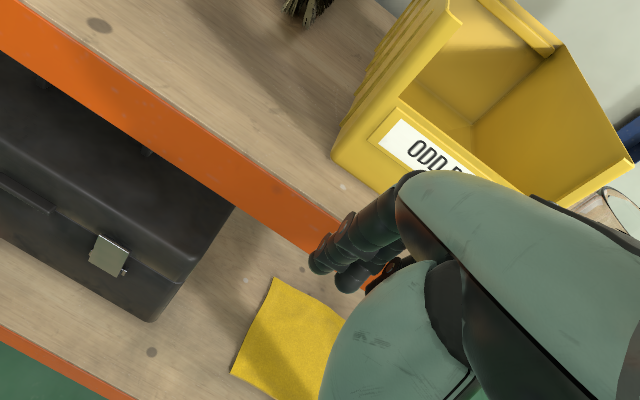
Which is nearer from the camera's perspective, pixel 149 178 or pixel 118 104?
pixel 118 104

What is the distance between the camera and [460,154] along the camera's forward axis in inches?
11.12

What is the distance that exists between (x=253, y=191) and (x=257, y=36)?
0.15m

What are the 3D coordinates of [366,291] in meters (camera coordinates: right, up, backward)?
(0.024, -0.047, -0.221)

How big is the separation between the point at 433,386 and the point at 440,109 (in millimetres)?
438

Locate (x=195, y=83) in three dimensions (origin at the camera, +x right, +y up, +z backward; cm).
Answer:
(-8.1, 7.6, -28.4)

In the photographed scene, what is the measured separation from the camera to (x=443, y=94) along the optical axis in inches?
19.45

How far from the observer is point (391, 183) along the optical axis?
311 millimetres

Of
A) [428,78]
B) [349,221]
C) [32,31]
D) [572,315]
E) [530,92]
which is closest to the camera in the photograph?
[572,315]

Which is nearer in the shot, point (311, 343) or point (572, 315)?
point (572, 315)

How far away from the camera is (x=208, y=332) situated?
64.3 centimetres

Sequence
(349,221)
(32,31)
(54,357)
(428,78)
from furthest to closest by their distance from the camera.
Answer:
1. (54,357)
2. (428,78)
3. (32,31)
4. (349,221)

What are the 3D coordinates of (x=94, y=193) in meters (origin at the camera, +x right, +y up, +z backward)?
(-0.245, 0.007, -0.474)

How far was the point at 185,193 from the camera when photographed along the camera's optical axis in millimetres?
541

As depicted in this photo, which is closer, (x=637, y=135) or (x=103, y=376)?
(x=103, y=376)

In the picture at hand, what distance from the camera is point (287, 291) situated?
76.1 cm

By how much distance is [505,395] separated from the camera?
0.217 feet

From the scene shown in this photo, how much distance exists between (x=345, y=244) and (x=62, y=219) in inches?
17.69

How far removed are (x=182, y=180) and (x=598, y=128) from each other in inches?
17.50

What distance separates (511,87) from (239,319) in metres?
0.50

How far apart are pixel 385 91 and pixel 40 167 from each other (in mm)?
388

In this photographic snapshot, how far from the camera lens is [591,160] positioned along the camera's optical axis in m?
0.29

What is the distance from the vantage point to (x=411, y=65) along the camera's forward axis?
256mm
